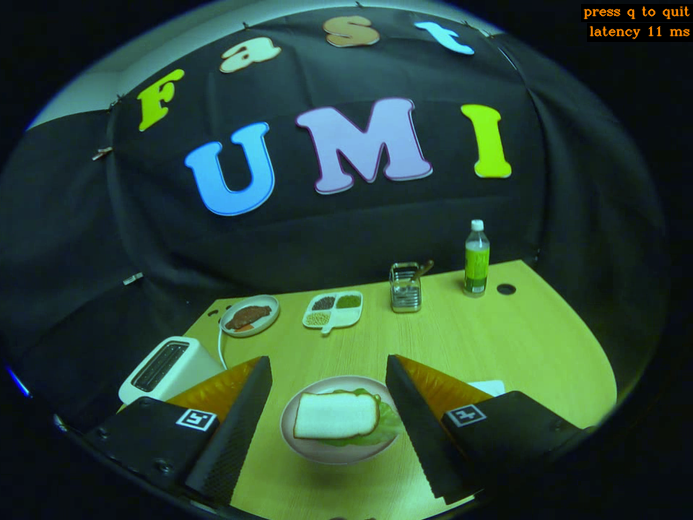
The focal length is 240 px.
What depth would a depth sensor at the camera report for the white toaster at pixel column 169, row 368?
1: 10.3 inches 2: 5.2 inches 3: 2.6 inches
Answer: 1
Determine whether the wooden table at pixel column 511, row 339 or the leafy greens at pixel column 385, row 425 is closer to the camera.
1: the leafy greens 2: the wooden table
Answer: 1
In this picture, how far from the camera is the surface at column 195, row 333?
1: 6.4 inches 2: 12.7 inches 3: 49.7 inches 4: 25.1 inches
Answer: 4
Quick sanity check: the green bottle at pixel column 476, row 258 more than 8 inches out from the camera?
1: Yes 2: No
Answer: 1
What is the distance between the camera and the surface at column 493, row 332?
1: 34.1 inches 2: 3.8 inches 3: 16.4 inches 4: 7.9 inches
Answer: 3
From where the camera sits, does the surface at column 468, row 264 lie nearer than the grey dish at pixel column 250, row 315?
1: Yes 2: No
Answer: 1
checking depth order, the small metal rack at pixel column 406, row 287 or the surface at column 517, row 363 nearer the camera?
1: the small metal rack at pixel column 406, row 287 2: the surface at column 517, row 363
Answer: 2
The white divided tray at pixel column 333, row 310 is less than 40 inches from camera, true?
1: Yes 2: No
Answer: 1
